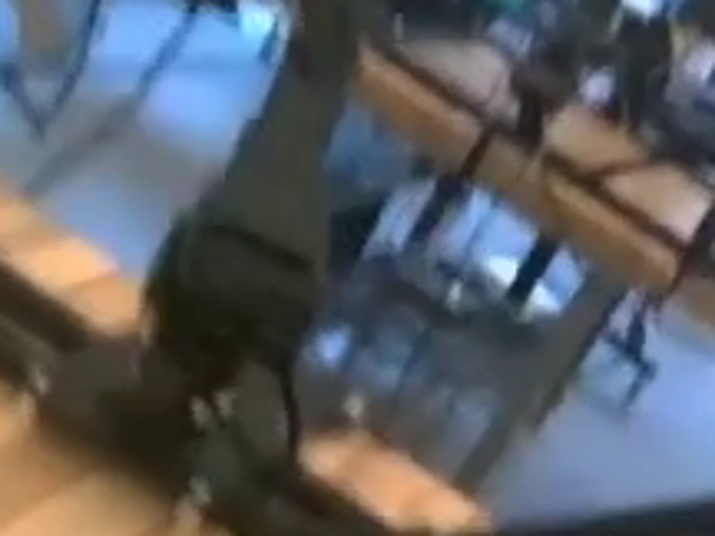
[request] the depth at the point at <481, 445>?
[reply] 8.7 feet
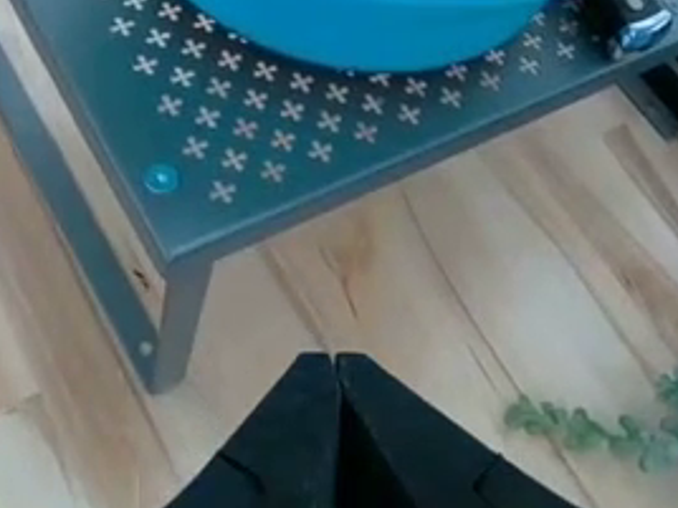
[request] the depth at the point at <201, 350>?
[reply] 1.1 feet
